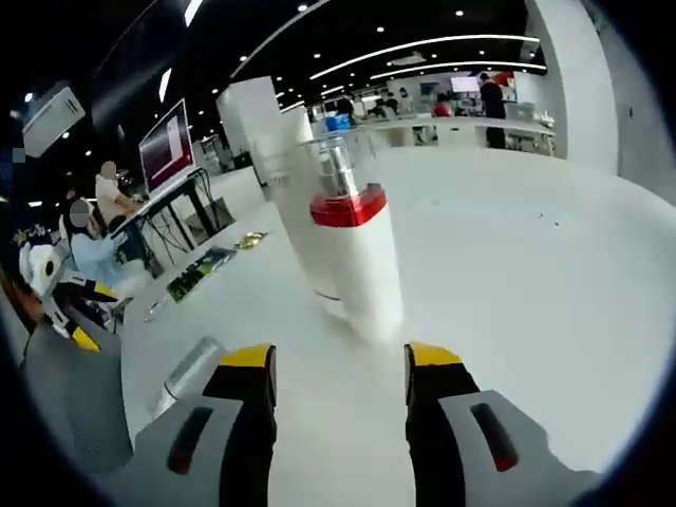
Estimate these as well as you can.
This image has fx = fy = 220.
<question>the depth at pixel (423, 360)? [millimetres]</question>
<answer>84</answer>
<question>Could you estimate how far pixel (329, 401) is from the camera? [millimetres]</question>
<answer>146</answer>
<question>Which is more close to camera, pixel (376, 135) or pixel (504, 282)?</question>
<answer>pixel (504, 282)</answer>
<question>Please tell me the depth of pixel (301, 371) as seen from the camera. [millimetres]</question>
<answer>176</answer>
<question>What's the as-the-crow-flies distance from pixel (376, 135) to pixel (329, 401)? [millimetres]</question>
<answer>2706</answer>
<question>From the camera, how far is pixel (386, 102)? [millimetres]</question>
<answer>4624</answer>
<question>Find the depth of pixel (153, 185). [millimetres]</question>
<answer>587</answer>
